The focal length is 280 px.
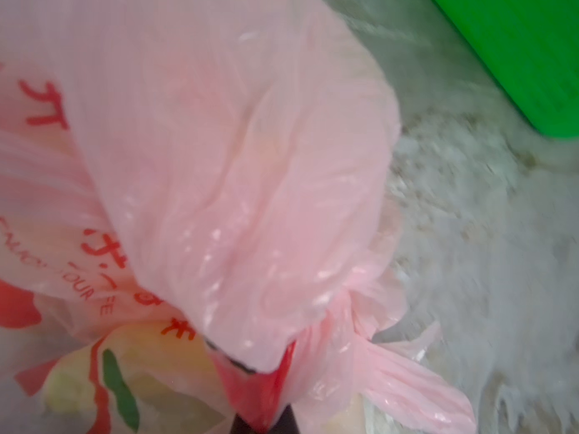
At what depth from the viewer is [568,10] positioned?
20.9 centimetres

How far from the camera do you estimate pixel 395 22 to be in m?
0.279

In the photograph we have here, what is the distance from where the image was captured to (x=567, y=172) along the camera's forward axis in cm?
27.5

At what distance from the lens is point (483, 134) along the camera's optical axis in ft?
0.875

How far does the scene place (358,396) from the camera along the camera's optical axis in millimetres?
185

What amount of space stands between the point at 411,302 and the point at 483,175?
126mm

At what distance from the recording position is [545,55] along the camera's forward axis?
0.234 m

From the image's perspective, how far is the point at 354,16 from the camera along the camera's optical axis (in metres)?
0.271

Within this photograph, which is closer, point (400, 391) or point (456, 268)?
point (400, 391)

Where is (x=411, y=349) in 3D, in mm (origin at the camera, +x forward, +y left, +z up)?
(205, -87, -90)

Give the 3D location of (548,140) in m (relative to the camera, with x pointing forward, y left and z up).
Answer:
(0.279, -0.234, 0.064)

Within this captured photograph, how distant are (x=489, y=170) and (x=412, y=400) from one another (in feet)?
0.624

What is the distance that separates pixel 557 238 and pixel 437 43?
0.191 meters

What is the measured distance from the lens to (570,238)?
258 millimetres

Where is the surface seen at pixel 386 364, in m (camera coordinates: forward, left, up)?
(0.177, -0.060, -0.087)

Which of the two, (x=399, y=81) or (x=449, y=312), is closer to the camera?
(x=449, y=312)

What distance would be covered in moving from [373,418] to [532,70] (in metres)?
0.279

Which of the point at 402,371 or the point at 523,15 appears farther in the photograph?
the point at 523,15

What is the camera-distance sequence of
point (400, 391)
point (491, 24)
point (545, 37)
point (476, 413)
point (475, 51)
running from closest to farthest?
point (400, 391) < point (476, 413) < point (545, 37) < point (491, 24) < point (475, 51)

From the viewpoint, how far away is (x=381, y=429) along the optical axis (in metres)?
0.186

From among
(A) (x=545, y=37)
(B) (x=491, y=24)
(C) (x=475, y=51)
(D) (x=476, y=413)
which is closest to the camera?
(D) (x=476, y=413)

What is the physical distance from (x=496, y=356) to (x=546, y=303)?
0.063 metres
